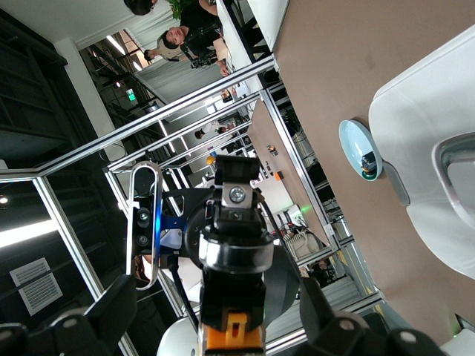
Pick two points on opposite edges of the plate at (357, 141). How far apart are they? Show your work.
Physical span ~ 17.9 cm
Opposite edges: (347, 120), (373, 179)
Apparent span = sqrt((373 - 347)**2 + (179 - 120)**2) = 64 px
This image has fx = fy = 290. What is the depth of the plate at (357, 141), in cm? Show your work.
Distance from the camera = focal length * physical span / apparent span = 290 * 17.9 / 64 = 81.1 cm
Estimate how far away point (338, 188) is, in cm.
120.4
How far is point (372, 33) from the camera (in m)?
0.54
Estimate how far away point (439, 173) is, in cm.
28.0
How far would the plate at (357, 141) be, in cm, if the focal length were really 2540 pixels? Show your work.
Distance from the camera = focal length * physical span / apparent span = 2540 * 17.9 / 64 = 710.4 cm
